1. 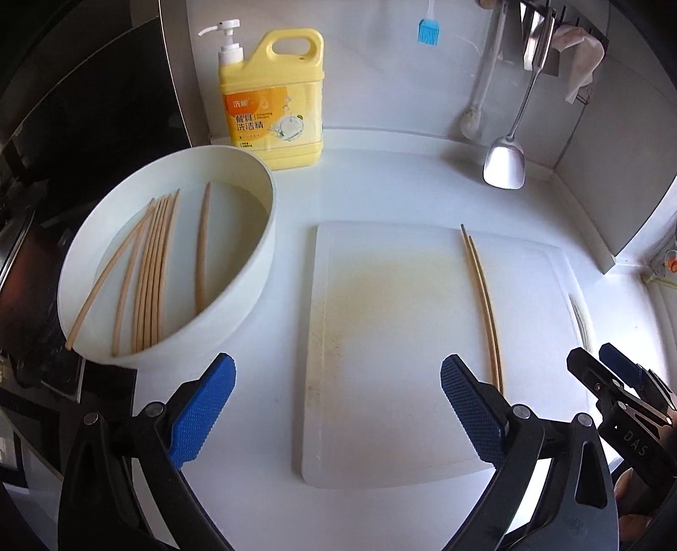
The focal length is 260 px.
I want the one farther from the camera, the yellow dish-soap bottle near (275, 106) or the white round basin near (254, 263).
The yellow dish-soap bottle.
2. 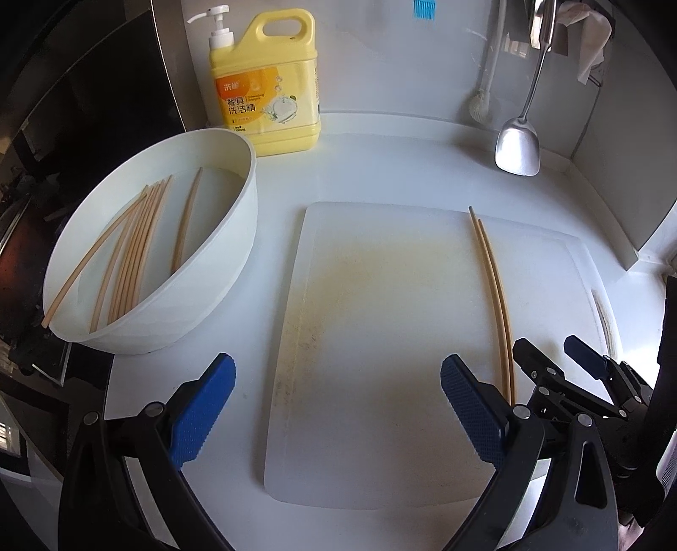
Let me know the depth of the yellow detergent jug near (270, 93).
About 25.5 cm.
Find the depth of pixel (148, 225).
About 24.3 cm.
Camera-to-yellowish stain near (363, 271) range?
About 21.9 cm.
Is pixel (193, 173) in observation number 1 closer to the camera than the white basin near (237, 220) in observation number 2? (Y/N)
N.
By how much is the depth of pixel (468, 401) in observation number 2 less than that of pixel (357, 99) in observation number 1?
26.5 cm.
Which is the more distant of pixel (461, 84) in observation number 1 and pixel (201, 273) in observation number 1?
Pixel (461, 84) in observation number 1.
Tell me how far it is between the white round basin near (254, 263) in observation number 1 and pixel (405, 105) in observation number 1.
About 37.1 cm.
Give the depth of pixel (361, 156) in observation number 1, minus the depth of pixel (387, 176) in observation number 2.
9.0 cm.
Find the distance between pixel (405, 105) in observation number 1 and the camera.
About 35.1 cm.
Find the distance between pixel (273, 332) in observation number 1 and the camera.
About 23.7 cm.
